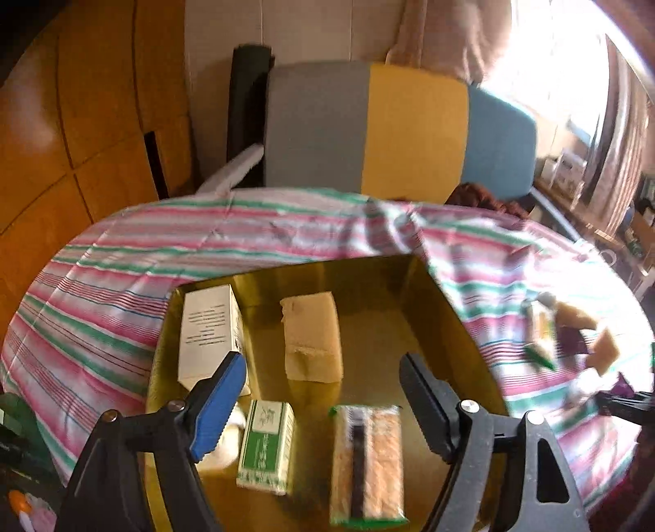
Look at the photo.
Q1. What is the distance between the camera and the gold box at (x=425, y=295)? Use a full sentence.
A1. The range from the camera to the gold box at (x=425, y=295) is 10.0 inches.

Q2. I want the one farther from the camera, the surface at (x=172, y=280) or the rice-cracker pack at (x=366, y=460). Use a full sentence.
A2. Between the surface at (x=172, y=280) and the rice-cracker pack at (x=366, y=460), the greater distance from the camera belongs to the surface at (x=172, y=280).

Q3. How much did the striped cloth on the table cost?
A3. I can't tell what the cloth cost from a photo.

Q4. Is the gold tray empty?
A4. No, there are several items in it.

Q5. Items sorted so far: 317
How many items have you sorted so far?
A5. I have sorted 317 items so far.

Q6. Guess how far the surface at (x=415, y=98) is from the lens. Use a full sentence.
A6. The surface at (x=415, y=98) appears at a camera distance of 25.9 inches.

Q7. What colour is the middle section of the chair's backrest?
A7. The middle section of the backrest is yellow.

Q8. quick q: the surface at (x=144, y=339) under 20 inches from the cam? Reply YES or NO.
A8. YES.

